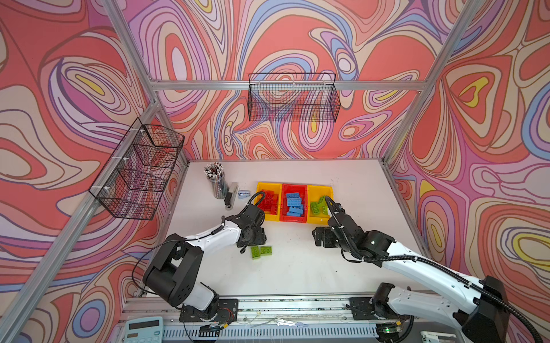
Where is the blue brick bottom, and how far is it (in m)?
(295, 211), 0.975 m
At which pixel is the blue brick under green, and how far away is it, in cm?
(297, 204), 99.8 cm
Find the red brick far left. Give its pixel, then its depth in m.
(273, 200), 0.996 m
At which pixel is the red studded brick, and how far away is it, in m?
(274, 208), 0.988 m
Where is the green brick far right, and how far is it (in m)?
(315, 206), 1.013 m
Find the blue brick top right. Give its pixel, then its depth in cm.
(292, 198), 103.8 cm
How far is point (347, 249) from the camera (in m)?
0.615
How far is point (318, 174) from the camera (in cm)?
126.3
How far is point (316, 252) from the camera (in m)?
0.887
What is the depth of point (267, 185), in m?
1.036
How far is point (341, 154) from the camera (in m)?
1.270
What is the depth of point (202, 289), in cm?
58.3
